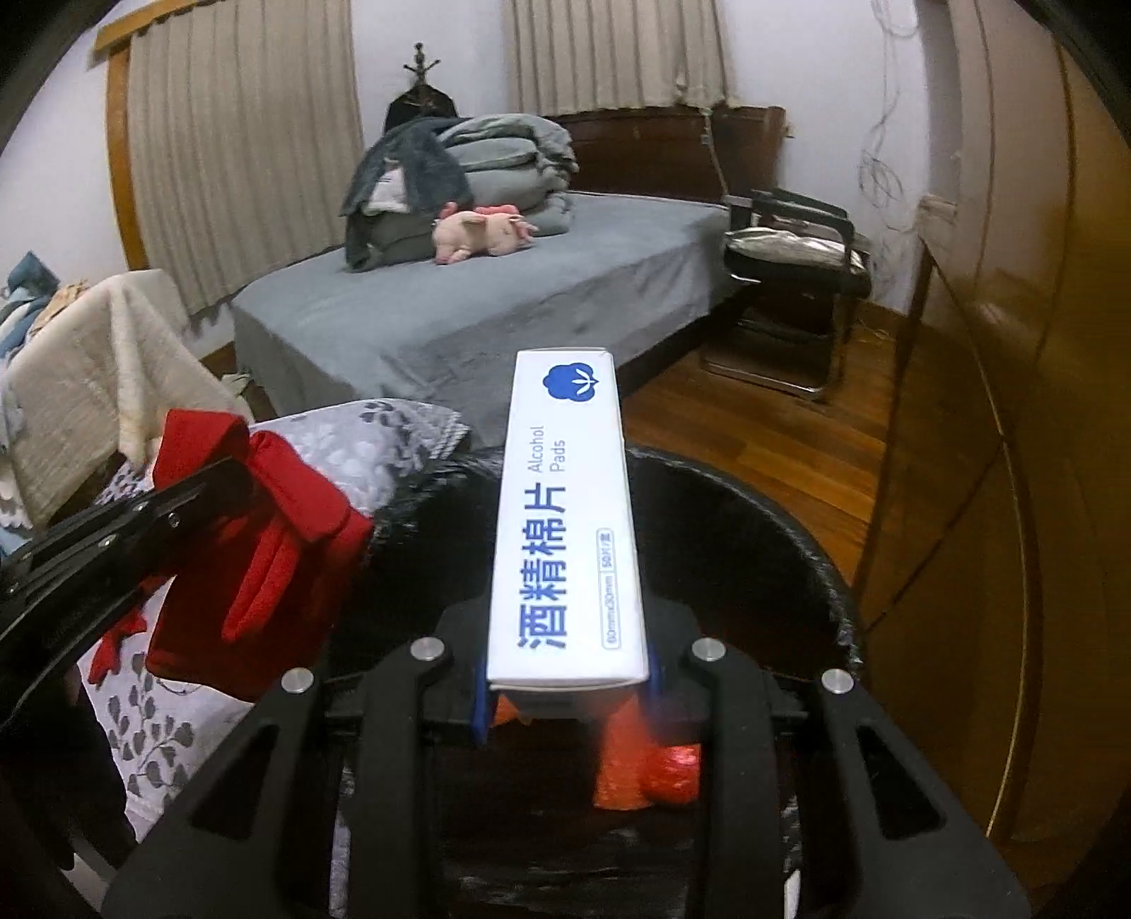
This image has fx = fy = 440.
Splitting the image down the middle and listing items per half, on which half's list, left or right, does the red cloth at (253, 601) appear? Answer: Left.
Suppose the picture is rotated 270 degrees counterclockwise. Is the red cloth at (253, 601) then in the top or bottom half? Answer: Top.
